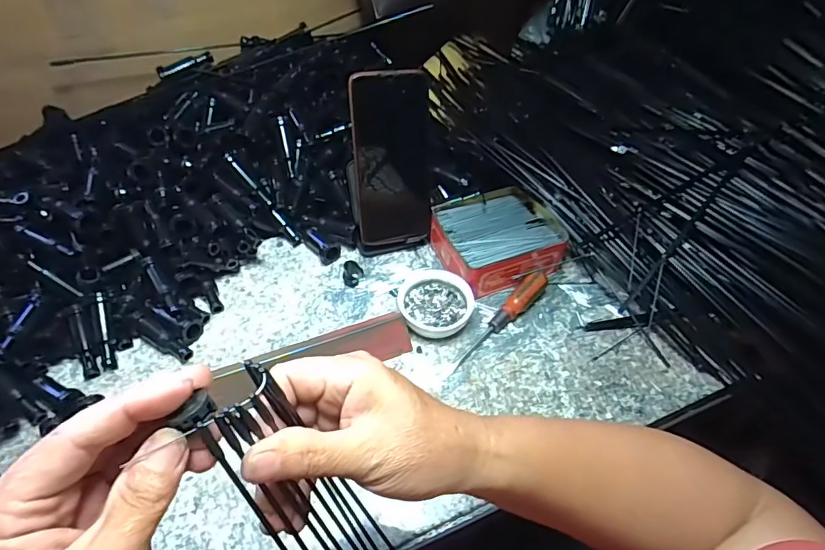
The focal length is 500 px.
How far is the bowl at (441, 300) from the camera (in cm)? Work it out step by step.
Endpoints: (396, 304), (476, 304)
True size: about 7.8 cm
Size in pixels = 476 - 396 = 80 px
Distance from the camera = focal length * true size / size in pixels = 500 * 7.8 / 80 = 48.8 cm
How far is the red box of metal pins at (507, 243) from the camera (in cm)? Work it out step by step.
Endpoints: (438, 259), (554, 220)
True size: about 13.3 cm
Size in pixels = sqrt((554 - 438)^2 + (259 - 220)^2) = 122 px
Distance from the camera = focal length * true size / size in pixels = 500 * 13.3 / 122 = 54.5 cm
